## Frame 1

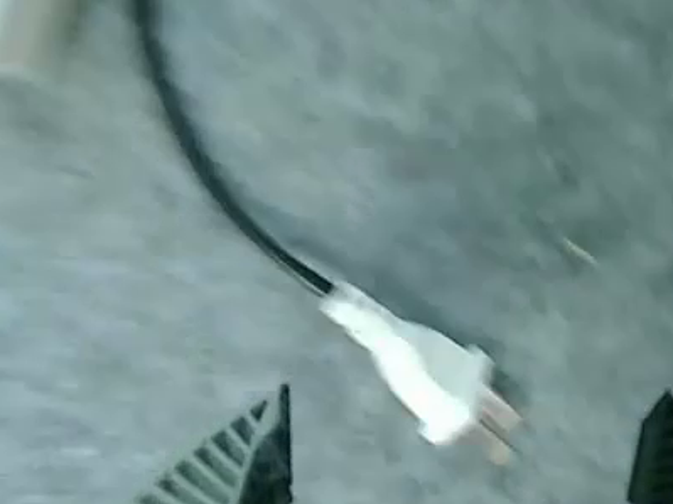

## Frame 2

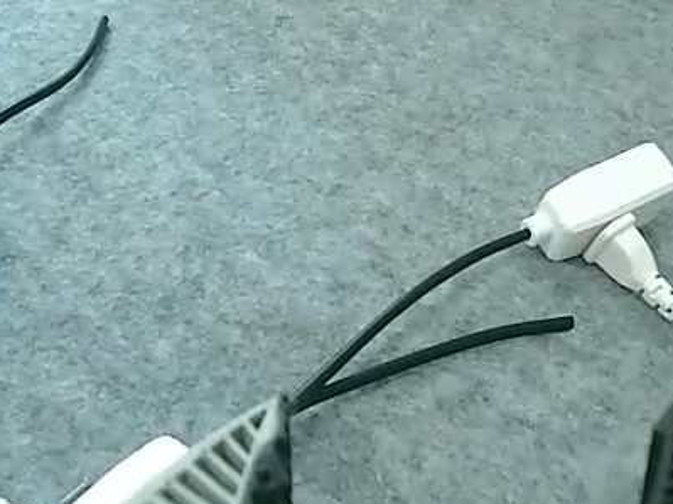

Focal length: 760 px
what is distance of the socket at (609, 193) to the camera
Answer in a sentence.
The camera is separated from the socket at (609, 193) by 25.5 cm.
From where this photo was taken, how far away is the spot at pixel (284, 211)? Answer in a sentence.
The spot at pixel (284, 211) appears at a camera distance of 28.4 cm.
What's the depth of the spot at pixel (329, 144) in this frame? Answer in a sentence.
The camera is separated from the spot at pixel (329, 144) by 30.8 cm.
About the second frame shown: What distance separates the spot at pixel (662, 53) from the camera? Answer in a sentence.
Relative to the camera, the spot at pixel (662, 53) sits at a depth of 35.9 cm.
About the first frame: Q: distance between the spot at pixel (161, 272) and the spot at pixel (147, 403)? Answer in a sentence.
The real-world distance between the spot at pixel (161, 272) and the spot at pixel (147, 403) is approximately 3.4 cm.
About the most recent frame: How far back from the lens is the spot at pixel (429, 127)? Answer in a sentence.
The spot at pixel (429, 127) appears at a camera distance of 31.8 cm.
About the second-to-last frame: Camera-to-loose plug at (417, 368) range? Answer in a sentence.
Measured from the camera, the loose plug at (417, 368) is 16.1 cm away.
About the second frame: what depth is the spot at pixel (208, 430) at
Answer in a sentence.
From the lens, the spot at pixel (208, 430) is about 22.5 cm away.
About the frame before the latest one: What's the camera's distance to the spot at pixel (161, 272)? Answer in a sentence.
Seen from the camera, the spot at pixel (161, 272) lies at a depth of 17.7 cm.
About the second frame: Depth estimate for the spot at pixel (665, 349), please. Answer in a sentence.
The image puts the spot at pixel (665, 349) at a depth of 25.0 cm.
